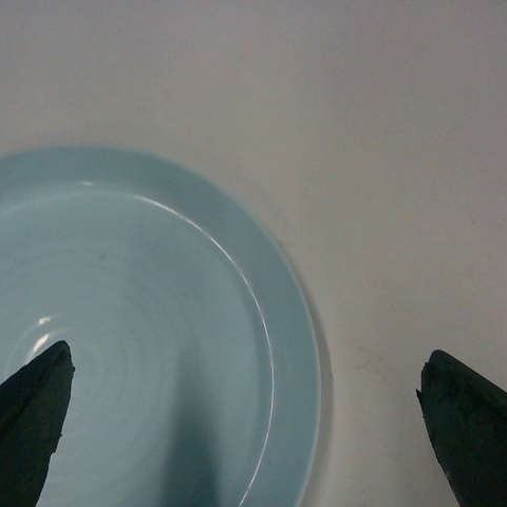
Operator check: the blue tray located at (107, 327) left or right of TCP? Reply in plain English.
The answer is left.
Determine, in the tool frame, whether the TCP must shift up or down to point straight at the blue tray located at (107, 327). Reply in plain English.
You'd move down.
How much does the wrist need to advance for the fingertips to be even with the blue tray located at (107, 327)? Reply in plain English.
Roughly 5.4 centimetres ahead of the tips.
